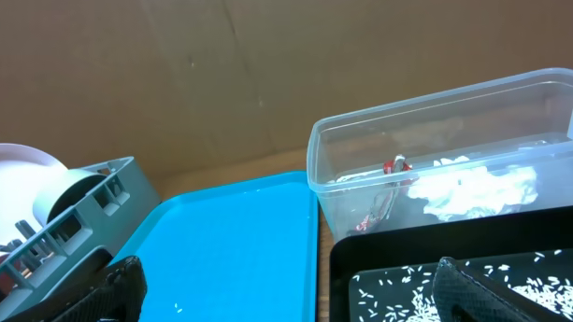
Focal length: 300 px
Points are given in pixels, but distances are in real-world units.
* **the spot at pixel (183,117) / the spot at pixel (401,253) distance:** 0.511 metres
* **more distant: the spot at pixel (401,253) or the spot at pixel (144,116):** The spot at pixel (144,116)
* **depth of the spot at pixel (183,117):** 0.640 metres
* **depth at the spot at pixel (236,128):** 0.638 metres
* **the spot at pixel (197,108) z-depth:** 0.626 metres
